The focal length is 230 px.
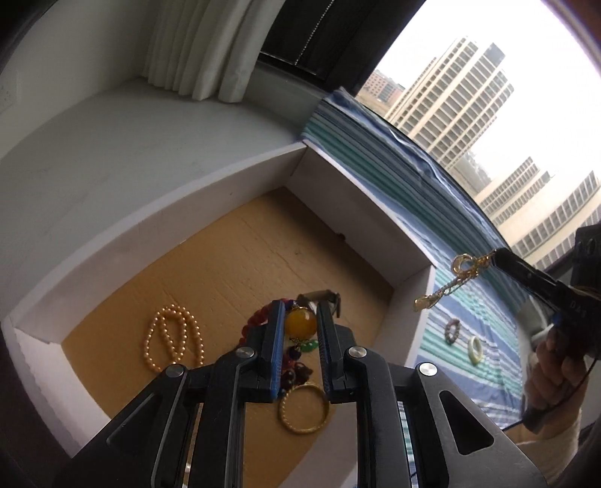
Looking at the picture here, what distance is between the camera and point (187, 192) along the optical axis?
0.21 meters

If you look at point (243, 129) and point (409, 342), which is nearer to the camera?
point (409, 342)

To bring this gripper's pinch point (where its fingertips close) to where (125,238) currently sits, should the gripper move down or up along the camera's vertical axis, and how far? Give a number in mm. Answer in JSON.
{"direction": "up", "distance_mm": 44}

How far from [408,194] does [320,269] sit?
0.41m

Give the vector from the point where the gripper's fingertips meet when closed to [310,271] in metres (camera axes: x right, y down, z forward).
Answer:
(0.018, 0.000, 0.214)

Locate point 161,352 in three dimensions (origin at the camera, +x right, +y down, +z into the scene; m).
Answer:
(-0.146, 0.111, 0.199)

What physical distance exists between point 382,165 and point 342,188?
291 mm

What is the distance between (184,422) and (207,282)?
0.760 feet

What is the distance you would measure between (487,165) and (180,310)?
3.163ft

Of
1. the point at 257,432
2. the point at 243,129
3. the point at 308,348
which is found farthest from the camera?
the point at 243,129

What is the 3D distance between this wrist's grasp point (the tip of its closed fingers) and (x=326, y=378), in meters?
0.06

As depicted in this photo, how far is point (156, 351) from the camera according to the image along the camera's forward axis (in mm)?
197

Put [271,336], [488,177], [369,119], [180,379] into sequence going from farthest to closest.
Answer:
[488,177], [369,119], [271,336], [180,379]

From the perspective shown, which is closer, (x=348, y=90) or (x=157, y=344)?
(x=157, y=344)

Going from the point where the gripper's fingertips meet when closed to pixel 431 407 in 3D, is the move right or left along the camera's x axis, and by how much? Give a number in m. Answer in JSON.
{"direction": "right", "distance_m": 0.039}

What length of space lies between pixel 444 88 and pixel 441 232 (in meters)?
0.48

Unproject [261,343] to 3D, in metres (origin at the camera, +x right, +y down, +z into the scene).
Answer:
(-0.014, 0.037, 0.085)

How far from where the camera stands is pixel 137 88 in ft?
1.40

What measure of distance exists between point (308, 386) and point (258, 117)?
2.017 ft

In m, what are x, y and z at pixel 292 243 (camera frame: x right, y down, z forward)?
(-0.008, -0.009, 0.359)

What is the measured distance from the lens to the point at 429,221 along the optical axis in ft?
2.03

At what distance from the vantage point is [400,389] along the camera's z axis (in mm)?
62

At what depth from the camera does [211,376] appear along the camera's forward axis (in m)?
0.06

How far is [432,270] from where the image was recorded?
12.90 inches

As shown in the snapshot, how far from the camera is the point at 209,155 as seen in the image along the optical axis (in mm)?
398

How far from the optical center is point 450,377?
0.35 meters
